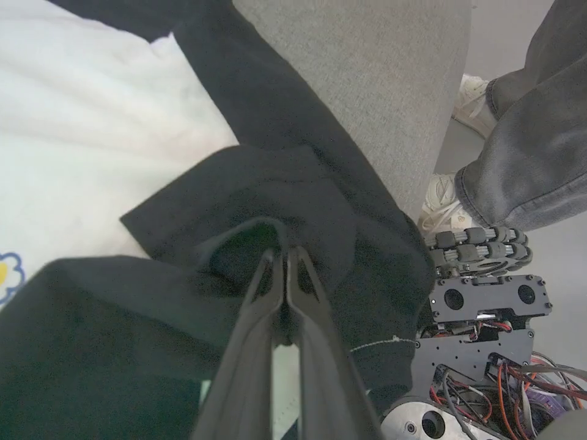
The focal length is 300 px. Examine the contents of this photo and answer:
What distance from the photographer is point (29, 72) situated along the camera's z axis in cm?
13.3

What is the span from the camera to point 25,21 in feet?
0.460

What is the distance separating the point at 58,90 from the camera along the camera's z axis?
13.5cm

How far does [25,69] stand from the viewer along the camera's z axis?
133 mm

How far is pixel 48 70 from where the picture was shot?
13.6 centimetres
